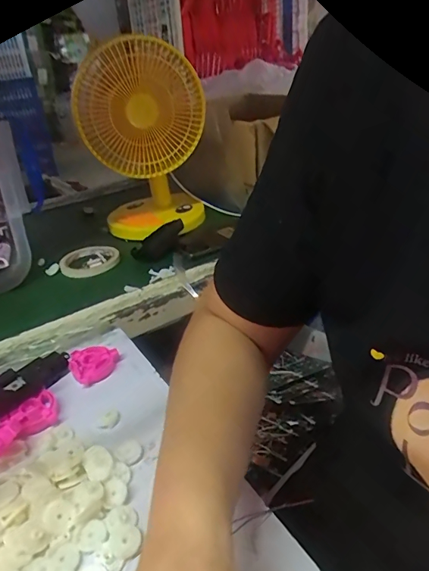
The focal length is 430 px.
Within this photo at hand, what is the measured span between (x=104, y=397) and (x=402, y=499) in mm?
311

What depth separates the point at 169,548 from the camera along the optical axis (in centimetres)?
20.0

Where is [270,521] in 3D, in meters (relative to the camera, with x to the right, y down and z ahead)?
(0.043, 0.178, 0.323)

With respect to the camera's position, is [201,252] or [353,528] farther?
[201,252]

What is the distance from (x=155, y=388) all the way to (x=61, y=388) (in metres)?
0.106

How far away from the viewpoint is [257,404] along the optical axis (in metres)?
0.334

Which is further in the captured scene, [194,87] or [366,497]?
[194,87]

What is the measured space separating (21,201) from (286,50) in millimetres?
1998

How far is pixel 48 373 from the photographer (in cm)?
47.7

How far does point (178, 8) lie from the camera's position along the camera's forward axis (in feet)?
5.989

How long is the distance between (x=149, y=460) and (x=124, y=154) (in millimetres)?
528

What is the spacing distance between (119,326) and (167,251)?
0.751ft

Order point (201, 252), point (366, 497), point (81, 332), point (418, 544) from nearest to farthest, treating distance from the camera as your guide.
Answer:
point (418, 544) < point (366, 497) < point (81, 332) < point (201, 252)

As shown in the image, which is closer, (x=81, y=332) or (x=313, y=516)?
(x=313, y=516)

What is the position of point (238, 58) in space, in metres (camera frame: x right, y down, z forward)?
(0.125, -1.185, 2.233)

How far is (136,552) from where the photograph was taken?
0.315 metres

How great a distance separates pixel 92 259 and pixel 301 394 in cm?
42.6

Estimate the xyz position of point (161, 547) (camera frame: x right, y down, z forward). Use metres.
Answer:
(-0.025, 0.124, 0.203)

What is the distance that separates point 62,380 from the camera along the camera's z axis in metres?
0.489

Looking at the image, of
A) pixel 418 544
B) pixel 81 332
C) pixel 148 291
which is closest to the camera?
pixel 418 544

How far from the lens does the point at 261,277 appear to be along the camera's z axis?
0.359 meters

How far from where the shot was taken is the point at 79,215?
34.78 inches

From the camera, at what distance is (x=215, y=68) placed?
6.764ft
